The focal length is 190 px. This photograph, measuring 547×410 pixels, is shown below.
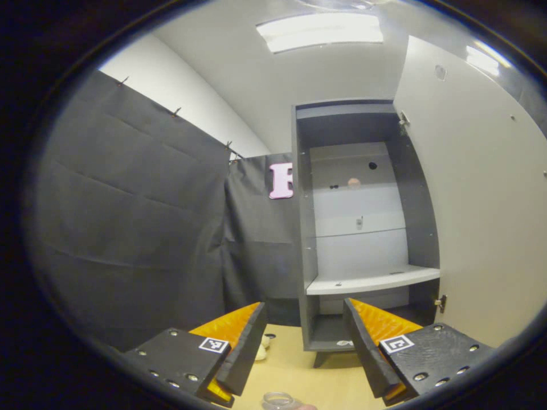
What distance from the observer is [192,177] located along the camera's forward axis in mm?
1122

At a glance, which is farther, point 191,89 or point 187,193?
point 191,89

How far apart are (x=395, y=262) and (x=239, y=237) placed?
90.6cm

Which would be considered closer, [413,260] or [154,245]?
[413,260]

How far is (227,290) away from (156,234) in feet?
1.949

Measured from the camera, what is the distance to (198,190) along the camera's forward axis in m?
1.134

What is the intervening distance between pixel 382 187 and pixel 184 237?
1.049 metres

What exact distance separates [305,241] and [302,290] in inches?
5.64

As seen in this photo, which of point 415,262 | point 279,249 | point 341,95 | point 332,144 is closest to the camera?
point 415,262

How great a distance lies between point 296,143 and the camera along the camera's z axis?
0.492 meters

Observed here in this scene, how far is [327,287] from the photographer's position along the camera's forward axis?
38.2cm

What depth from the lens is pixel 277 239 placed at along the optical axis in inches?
42.83

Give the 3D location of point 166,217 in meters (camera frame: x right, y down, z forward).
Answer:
(-0.602, 0.072, 0.897)

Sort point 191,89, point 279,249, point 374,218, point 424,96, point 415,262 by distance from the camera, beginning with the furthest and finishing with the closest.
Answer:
point 191,89 > point 279,249 > point 374,218 > point 415,262 > point 424,96

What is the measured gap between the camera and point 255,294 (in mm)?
990

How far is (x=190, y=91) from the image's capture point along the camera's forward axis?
1.383 metres

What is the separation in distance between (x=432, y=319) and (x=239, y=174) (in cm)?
146.8

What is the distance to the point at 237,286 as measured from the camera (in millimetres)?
1041

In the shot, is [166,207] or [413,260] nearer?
[413,260]

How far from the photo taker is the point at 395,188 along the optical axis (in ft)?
2.032

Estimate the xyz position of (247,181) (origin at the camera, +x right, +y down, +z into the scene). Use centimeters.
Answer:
(-19.7, -19.9, 134.8)

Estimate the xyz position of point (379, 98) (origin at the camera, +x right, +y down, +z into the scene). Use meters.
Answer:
(0.347, -0.432, 0.458)

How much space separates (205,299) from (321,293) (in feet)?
2.786
